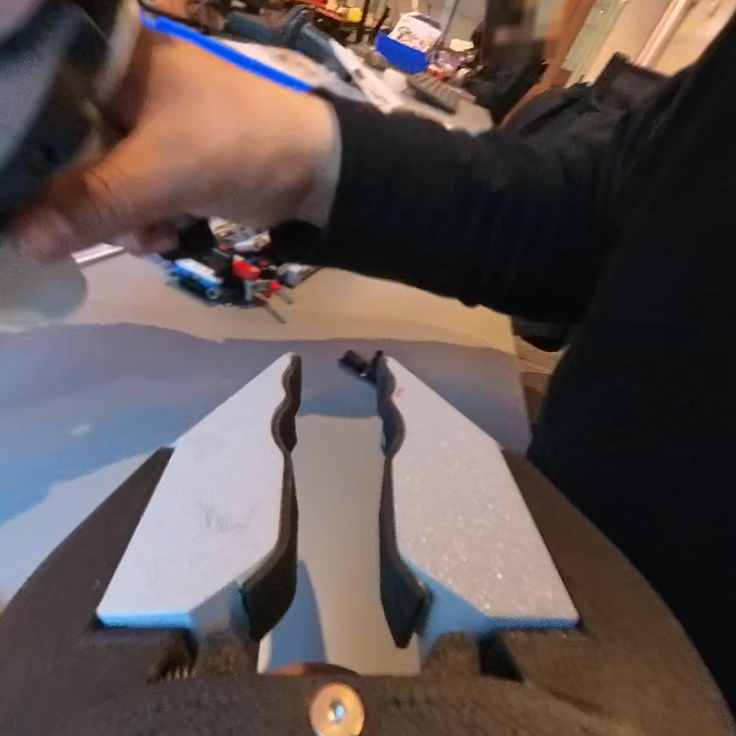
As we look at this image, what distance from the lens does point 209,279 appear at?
0.304 m

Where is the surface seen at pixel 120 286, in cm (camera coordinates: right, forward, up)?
(-16.7, 29.5, 5.4)

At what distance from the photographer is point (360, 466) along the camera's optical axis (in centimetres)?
24.5

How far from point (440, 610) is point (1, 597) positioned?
0.520 feet

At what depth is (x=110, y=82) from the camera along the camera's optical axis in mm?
132

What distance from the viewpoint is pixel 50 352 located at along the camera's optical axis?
229 mm

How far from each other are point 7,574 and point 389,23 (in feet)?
19.299

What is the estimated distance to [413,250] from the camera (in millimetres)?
249

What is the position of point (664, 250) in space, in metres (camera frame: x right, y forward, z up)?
(0.125, 0.203, 0.049)

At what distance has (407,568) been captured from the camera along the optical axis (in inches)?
2.69

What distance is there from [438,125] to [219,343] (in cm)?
17.5

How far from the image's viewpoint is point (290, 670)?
0.496 ft

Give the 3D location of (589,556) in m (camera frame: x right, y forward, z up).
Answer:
(0.035, 0.072, -0.031)

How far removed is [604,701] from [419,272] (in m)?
0.230

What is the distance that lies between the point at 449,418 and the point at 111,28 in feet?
0.470

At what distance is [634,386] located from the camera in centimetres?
20.3

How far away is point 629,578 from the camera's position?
0.069 metres

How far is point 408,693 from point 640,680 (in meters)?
0.030
